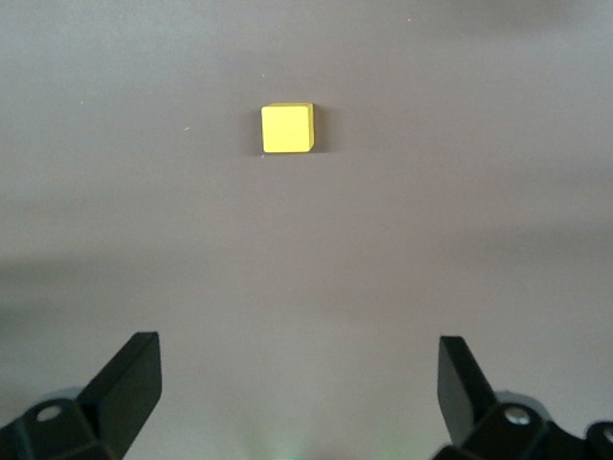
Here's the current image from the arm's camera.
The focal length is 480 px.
In this image, the depth of the yellow block is roughly 503mm.
To fit around the yellow block, the fingers should spread 54mm.
